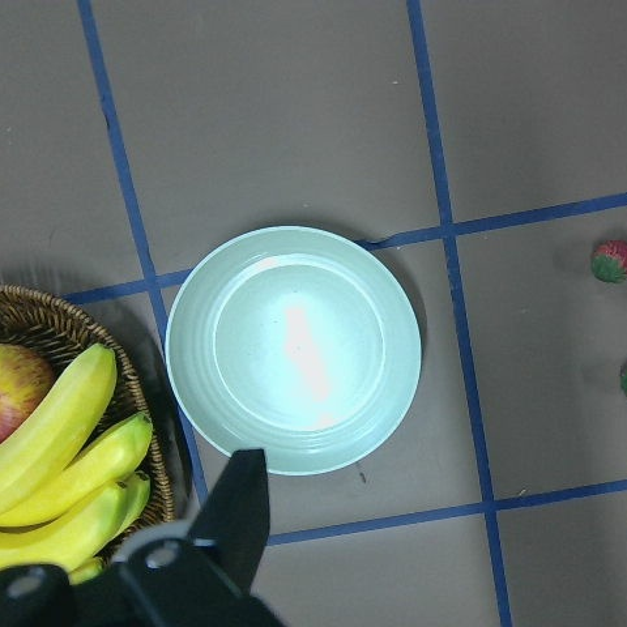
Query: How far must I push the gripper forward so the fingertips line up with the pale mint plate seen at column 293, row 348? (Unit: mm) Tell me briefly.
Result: 319 millimetres ahead.
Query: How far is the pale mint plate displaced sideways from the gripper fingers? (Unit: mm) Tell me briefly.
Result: Maybe 108 millimetres left.
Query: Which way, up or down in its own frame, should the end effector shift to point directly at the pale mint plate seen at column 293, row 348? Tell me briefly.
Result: It's down.
